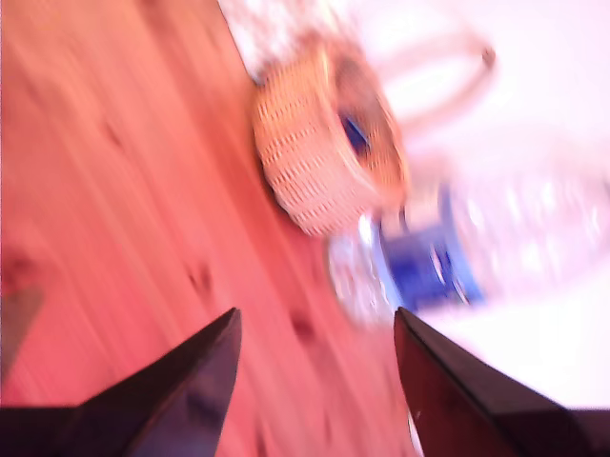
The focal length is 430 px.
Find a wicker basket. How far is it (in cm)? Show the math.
Location: (325, 181)
Edge pixels: (292, 63), (360, 215)
Size in pixels = √((360 − 292)² + (215 − 63)²) = 167 px
Actual size ≈ 18.4 cm
Distance = focal length × actual size / size in pixels = 430 × 18.4 / 167 = 47.4 cm
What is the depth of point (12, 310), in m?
0.264
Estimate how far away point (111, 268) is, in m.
0.323
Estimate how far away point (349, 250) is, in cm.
53.4
